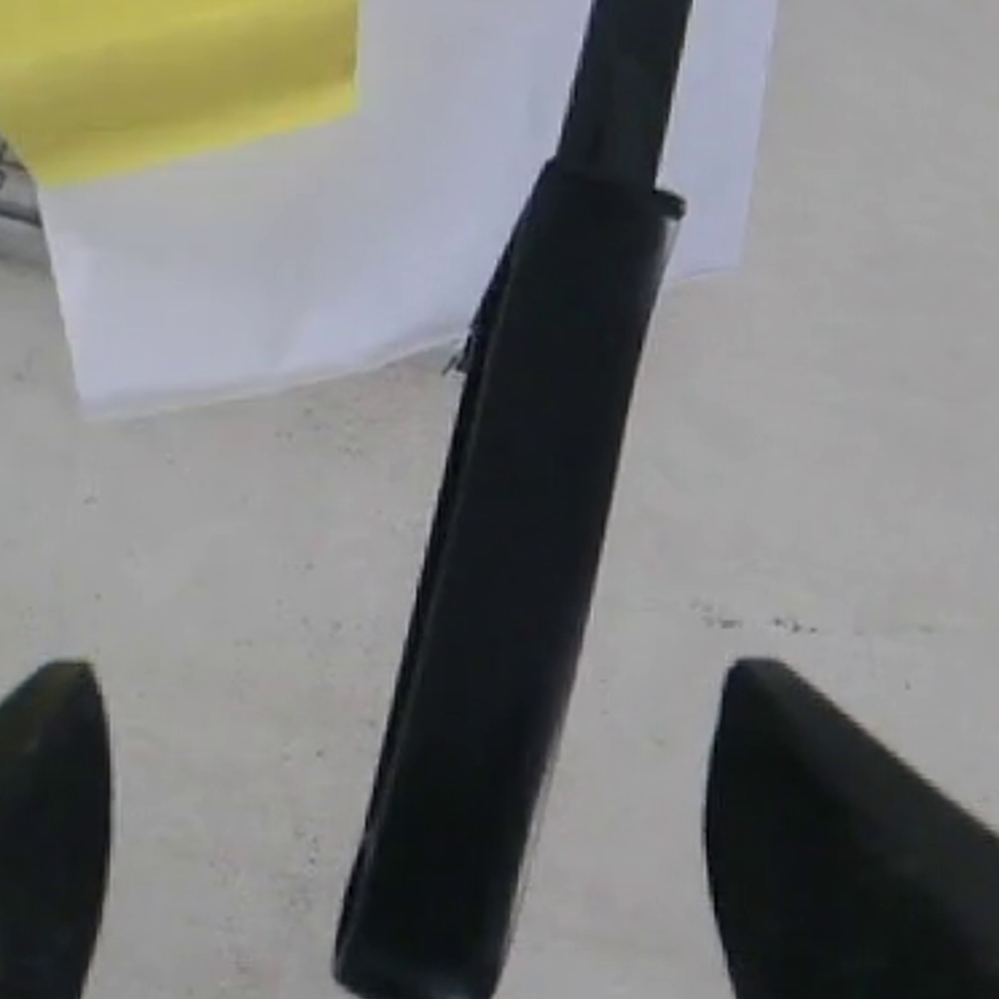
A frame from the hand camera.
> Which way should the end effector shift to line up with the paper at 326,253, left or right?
Left
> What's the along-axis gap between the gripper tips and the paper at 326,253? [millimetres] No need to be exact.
149 millimeters
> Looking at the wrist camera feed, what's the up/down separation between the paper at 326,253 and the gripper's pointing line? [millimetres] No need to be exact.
Up: 9 millimeters
